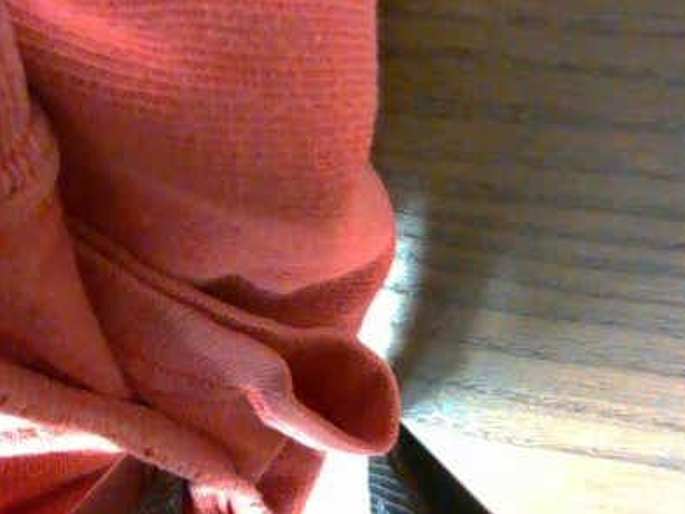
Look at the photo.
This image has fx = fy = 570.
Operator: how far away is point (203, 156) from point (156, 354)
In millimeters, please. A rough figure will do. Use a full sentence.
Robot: The 3D distance between point (156, 354) and point (203, 156) comes to 28 millimetres.
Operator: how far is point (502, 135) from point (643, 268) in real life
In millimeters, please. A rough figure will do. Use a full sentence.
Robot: A string stretched from point (643, 268) to point (502, 135) would measure 29 millimetres.
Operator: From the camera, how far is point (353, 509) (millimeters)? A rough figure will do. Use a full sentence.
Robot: The distance from the camera to point (353, 509) is 119 millimetres.
